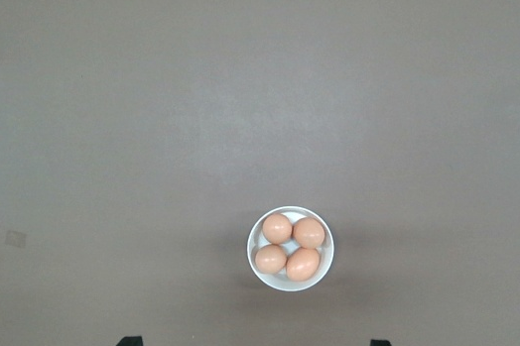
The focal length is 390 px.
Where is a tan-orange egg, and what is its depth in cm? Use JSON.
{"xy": [277, 226], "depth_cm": 52.5}
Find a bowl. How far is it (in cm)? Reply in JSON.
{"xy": [277, 281], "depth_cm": 54.4}
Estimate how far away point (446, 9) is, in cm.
54.8
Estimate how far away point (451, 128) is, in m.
0.565
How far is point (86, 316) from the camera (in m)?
0.587
